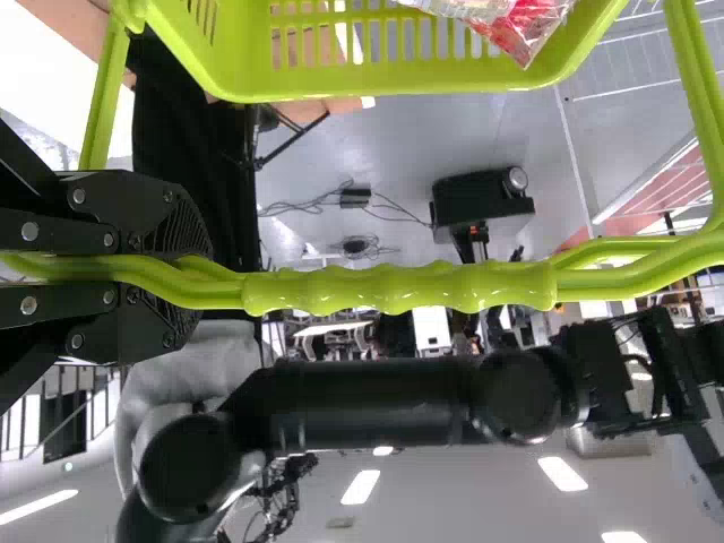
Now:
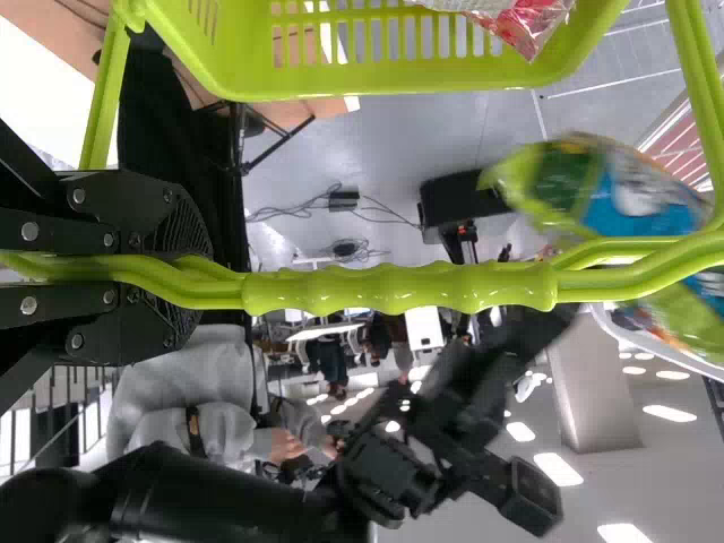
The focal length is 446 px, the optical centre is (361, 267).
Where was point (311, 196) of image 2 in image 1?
[323, 192]
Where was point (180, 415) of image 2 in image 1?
[186, 410]
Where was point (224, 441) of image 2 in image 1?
hidden
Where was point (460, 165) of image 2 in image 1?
[475, 165]
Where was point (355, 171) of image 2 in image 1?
[368, 168]
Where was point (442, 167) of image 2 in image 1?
[456, 167]
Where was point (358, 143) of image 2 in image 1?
[371, 140]
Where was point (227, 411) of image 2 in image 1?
hidden
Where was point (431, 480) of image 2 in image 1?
moved
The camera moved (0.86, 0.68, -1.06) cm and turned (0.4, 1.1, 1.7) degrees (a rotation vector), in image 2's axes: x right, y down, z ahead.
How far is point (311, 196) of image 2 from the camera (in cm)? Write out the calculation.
Same point in image 1: (323, 192)
Lens distortion: small
Corrected for the turn = (323, 192) rotated by (-0.4, -1.1, -1.7) degrees = (312, 196)
Parallax in x = 312 − 311 = 1 px, too small to triangulate
Depth by eye ≈ 287.6 cm
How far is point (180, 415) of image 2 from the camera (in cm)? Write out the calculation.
Same point in image 1: (186, 410)
Lens distortion: small
Corrected for the turn = (186, 410) rotated by (-0.4, -1.1, -1.7) degrees = (180, 420)
Parallax in y = 420 − 415 = 5 px, too small to triangulate
Depth by eye ≈ 116.3 cm
